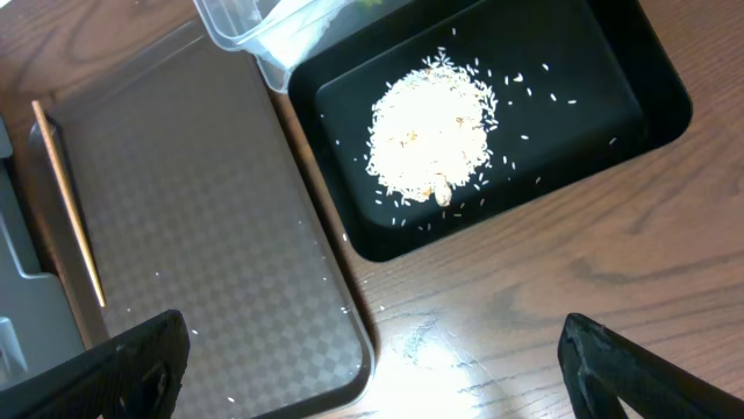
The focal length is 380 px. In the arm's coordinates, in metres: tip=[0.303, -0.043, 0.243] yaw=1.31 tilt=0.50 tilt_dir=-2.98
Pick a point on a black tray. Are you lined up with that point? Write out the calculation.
Black tray: at (589, 36)
Going straight down, the gripper lands at: (431, 253)
Error right in the picture ≈ 0.130 m
Error up in the picture ≈ 0.183 m
Picture right, in the arm's axes = (cos(yaw), sin(yaw)) = (cos(1.31), sin(1.31)) = (0.258, 0.966)
Picture up, in the arm's axes = (-sin(yaw), cos(yaw)) = (-0.966, 0.258)
Move = error right × picture right + error up × picture up = 0.130 × (0.258, 0.966) + 0.183 × (-0.966, 0.258) = (-0.143, 0.173) m
Target = tip + move = (0.303, -0.043) + (-0.143, 0.173) = (0.160, 0.130) m
Distance to move = √((-0.143)² + 0.173²) = 0.224 m
Lined up (within 0.02 m)? 0.224 ≥ 0.02, so no
